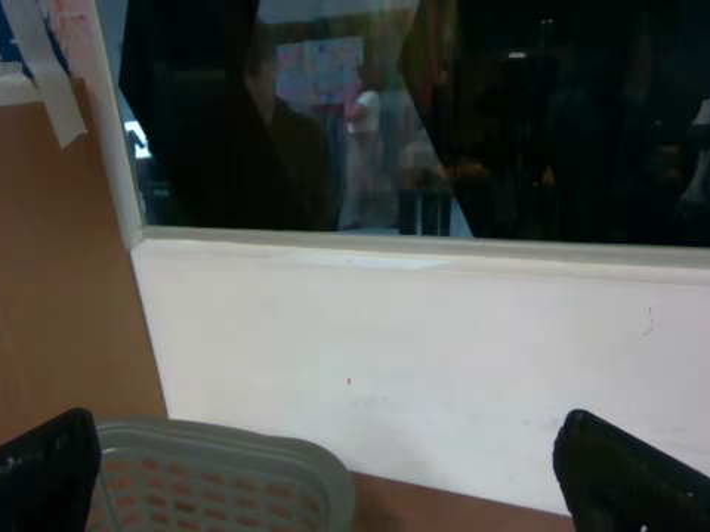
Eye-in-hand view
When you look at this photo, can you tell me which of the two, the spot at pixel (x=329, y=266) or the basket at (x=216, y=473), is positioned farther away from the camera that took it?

the spot at pixel (x=329, y=266)

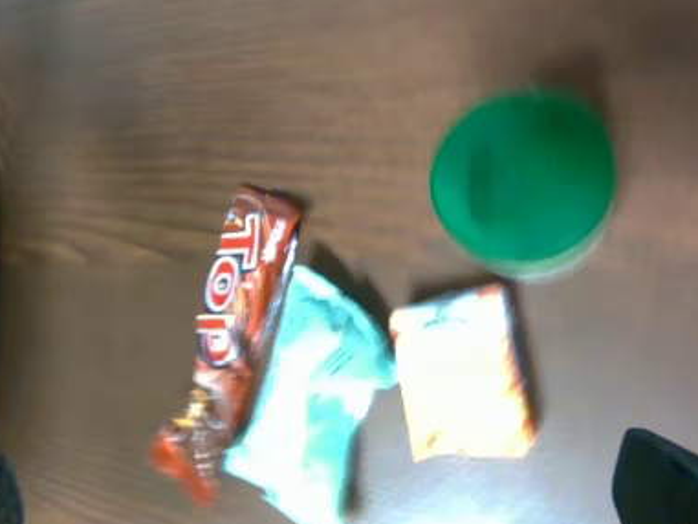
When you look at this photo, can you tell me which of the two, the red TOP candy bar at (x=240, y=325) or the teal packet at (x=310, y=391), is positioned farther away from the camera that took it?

the red TOP candy bar

